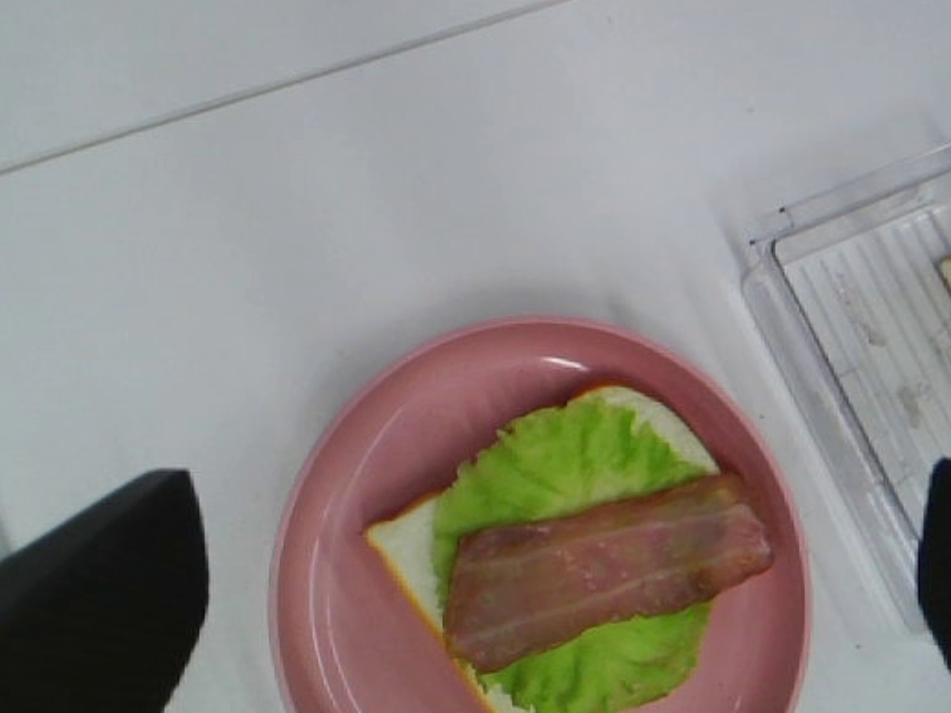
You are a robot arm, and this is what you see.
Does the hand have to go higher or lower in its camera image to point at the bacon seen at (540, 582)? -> down
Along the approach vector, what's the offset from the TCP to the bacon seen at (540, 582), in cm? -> 18.0 centimetres
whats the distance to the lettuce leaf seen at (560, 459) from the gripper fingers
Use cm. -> 24.3 centimetres
